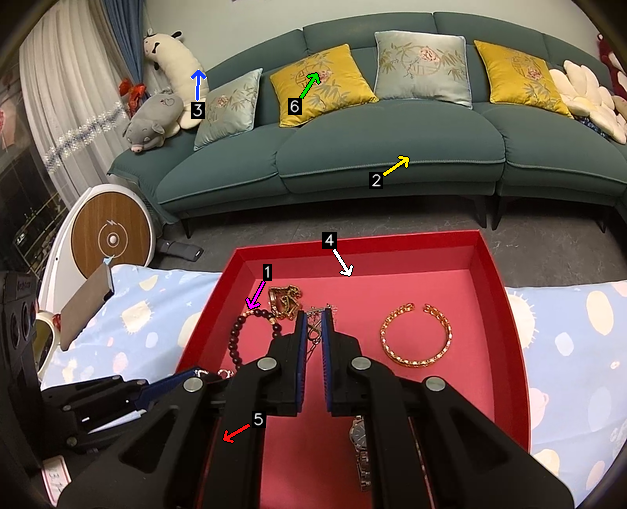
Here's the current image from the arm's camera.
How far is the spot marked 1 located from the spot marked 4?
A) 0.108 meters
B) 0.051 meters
A) 0.108 meters
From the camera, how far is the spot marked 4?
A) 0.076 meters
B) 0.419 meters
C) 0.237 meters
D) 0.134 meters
C) 0.237 meters
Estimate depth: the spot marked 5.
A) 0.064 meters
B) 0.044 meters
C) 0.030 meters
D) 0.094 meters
B) 0.044 meters
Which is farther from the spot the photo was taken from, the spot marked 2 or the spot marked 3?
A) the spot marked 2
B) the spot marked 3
B) the spot marked 3
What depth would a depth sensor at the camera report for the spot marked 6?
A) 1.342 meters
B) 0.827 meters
B) 0.827 meters
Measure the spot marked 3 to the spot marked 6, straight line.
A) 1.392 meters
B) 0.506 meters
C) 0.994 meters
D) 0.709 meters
C) 0.994 meters
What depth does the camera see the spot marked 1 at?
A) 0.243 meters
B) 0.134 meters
A) 0.243 meters
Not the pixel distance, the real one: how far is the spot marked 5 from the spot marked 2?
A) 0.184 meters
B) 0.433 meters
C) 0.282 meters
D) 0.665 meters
D) 0.665 meters
